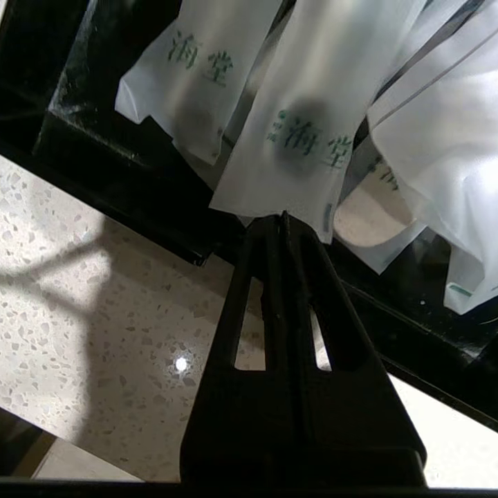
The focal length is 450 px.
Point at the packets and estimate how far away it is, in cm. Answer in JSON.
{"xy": [303, 132], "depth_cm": 12.9}
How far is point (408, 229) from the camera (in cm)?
16.2
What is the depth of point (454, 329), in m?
0.179
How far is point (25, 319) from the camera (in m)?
0.202
